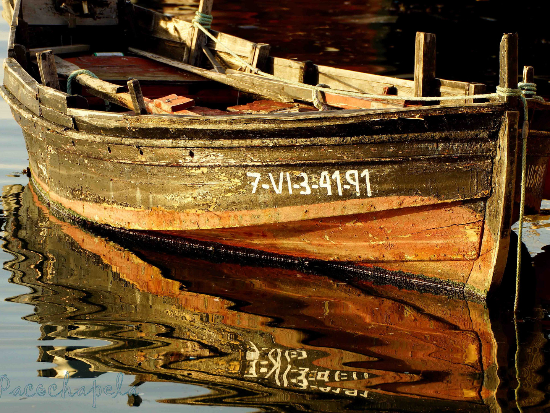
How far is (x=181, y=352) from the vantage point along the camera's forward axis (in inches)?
348

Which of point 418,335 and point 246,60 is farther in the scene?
point 246,60

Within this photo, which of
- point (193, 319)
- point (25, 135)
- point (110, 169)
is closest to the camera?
point (193, 319)

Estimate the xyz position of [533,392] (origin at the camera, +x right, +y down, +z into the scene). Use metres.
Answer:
(1.44, 1.04, 7.85)

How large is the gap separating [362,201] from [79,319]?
2.17 meters

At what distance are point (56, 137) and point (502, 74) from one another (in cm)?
487

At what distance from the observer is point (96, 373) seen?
27.5 feet

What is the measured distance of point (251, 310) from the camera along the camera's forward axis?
399 inches

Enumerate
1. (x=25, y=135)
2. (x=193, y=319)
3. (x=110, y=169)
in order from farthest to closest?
(x=25, y=135)
(x=110, y=169)
(x=193, y=319)

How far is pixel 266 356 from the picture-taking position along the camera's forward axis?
877 cm

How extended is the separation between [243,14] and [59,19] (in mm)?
26333

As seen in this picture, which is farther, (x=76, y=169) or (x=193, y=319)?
(x=76, y=169)

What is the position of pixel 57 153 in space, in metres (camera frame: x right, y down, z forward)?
(-2.01, -0.49, 13.05)

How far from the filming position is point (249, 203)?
10789 mm

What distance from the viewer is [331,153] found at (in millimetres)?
9929

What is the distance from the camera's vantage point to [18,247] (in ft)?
41.5

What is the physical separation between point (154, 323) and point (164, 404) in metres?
2.00

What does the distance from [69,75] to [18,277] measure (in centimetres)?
337

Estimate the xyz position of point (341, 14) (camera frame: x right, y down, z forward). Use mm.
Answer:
(2076, -5967, 43966)

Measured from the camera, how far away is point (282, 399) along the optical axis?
7.82 metres

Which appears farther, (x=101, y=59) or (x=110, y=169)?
(x=101, y=59)

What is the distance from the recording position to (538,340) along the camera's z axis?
9021 mm

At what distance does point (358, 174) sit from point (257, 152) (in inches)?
31.2
